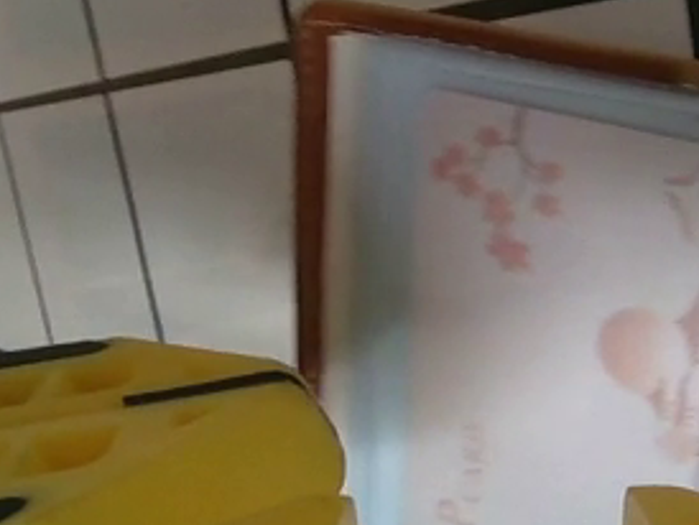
Q: Please report the distance between the lens and the point at (146, 72). A rough figure will do. Tell me briefly.
A: Somewhere near 27cm.
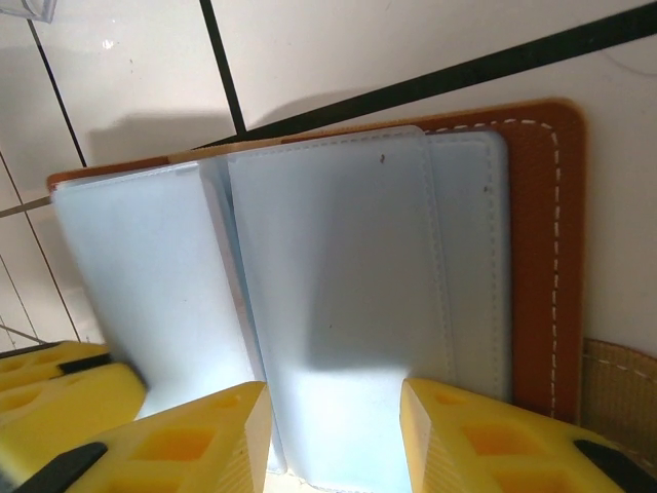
Q: Please report the distance between the lens and the point at (131, 449). A rough figure will do. Tell me briefly.
A: Somewhere near 6cm.
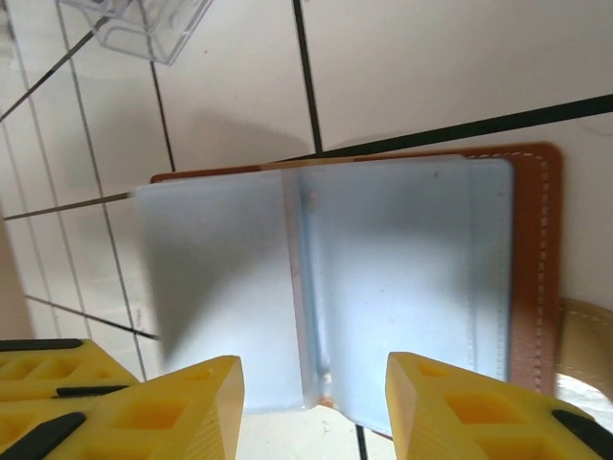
Q: Please report the distance between the lens and the point at (274, 364). A rough figure will do. Tell me briefly.
A: Somewhere near 15cm.
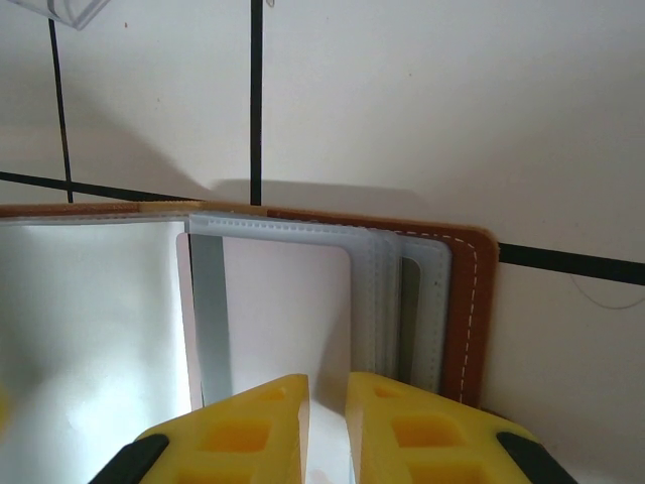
Q: Please report the distance between the lens and the point at (345, 179). A rough figure will do. Tell me briefly.
A: Somewhere near 10cm.
